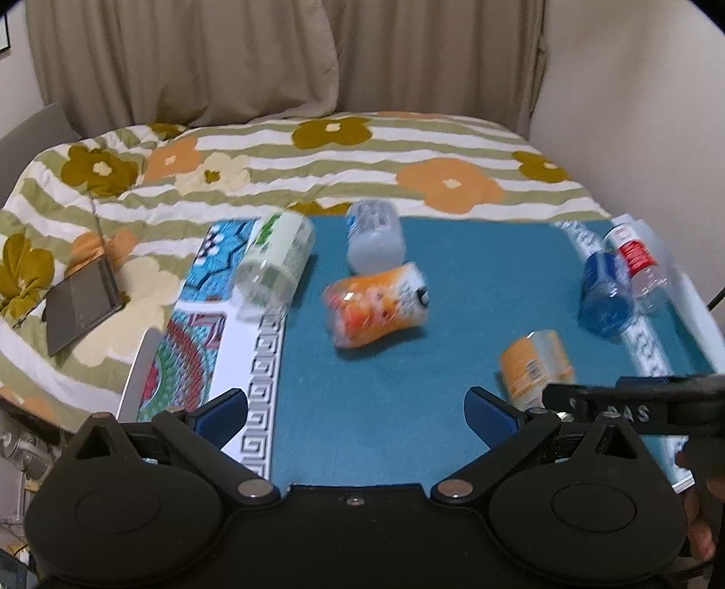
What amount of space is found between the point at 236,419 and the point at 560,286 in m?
0.393

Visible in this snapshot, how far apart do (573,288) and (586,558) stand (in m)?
0.412

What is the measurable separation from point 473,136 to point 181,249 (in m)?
1.015

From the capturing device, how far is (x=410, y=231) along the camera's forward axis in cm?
42.2

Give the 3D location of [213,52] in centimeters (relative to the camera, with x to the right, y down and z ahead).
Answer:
(-56.5, -104.1, 95.0)

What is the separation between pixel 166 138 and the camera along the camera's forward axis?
1.133 m

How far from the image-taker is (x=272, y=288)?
303mm

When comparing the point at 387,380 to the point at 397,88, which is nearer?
the point at 387,380

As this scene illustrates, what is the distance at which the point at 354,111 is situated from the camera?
1275 millimetres

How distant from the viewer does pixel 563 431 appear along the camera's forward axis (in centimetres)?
8.6

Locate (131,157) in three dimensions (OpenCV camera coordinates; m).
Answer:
(-0.857, -0.599, 0.979)

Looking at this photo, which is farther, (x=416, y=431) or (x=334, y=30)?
(x=334, y=30)

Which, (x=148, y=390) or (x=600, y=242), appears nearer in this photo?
(x=148, y=390)

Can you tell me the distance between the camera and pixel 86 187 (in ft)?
2.527

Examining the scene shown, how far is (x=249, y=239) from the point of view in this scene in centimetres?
41.1

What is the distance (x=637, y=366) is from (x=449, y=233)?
11.69 inches

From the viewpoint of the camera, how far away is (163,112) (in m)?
1.141

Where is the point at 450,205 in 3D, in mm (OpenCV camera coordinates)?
(234, -268, 779)

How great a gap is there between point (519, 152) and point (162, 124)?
4.829ft

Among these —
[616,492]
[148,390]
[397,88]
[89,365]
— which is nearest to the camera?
[616,492]

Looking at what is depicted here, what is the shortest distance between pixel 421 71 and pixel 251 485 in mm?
1555

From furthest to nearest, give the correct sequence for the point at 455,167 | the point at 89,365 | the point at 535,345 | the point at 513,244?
the point at 455,167 > the point at 89,365 > the point at 513,244 > the point at 535,345

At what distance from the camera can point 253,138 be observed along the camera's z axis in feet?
3.298
